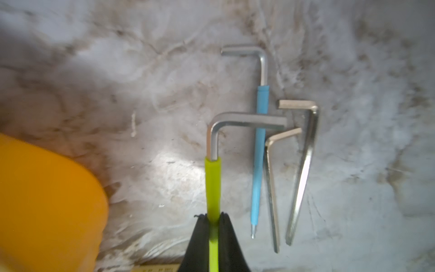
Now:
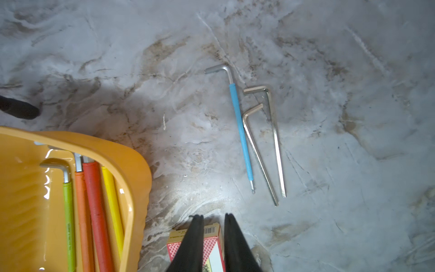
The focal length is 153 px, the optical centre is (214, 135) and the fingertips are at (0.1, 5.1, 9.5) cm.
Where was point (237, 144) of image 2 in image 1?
[247, 176]
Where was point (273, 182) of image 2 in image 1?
[280, 226]
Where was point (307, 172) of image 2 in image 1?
[323, 220]
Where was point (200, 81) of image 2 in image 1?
[209, 66]
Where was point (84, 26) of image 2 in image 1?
out of view
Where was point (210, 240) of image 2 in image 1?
out of view
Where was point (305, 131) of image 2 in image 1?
[341, 173]
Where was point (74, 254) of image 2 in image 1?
out of view
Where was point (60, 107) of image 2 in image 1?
out of view
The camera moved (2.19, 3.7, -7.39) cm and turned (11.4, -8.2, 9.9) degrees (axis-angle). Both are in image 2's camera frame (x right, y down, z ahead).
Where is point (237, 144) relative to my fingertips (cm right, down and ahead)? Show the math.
In image 1: (247, 176)
Lens distortion: small
Without the rotation = (247, 176) rotated by (-11.4, 8.2, -9.9) degrees = (285, 204)
Disparity in y = 204 − 144 = 60 px
Pixels from centre = 204 − 135 = 69 px
Depth = (focal length × move down − pixels from centre × move ahead) / disparity = (153 × 3.7 − 69 × (-7.39)) / 60 = (566.1 − (-509.91)) / 60 = 1076.01 / 60 = 17.9 cm
Right of the camera = (x − centre x) × depth / focal length = (237 − 214) × 17.9 / 153 = 2.7 cm
Down from the camera = (y − centre y) × depth / focal length = (144 − 135) × 17.9 / 153 = 1.1 cm
From the fingertips = (right, down, depth) − fingertips = (2.7, 1.1, 17.9) − (0.1, 5.1, 9.5) = (2.6, -4.0, 8.4) cm
Between the fingers? no
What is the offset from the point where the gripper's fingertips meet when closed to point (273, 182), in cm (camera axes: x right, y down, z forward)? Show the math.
In image 1: (280, 226)
Lens distortion: small
Without the rotation = (280, 226) rotated by (-11.4, 8.2, -9.9) degrees = (344, 266)
Disparity in y = 266 − 182 = 84 px
Pixels from centre = 266 − 135 = 131 px
Depth = (focal length × move down − pixels from centre × move ahead) / disparity = (153 × 3.7 − 131 × (-7.39)) / 84 = (566.1 − (-968.09)) / 84 = 1534.19 / 84 = 18.3 cm
Right of the camera ≈ 7.0 cm
Down from the camera ≈ 5.2 cm
From the fingertips = (right, down, depth) − fingertips = (7.0, 5.2, 18.3) − (0.1, 5.1, 9.5) = (6.9, 0.1, 8.8) cm
Between the fingers? no
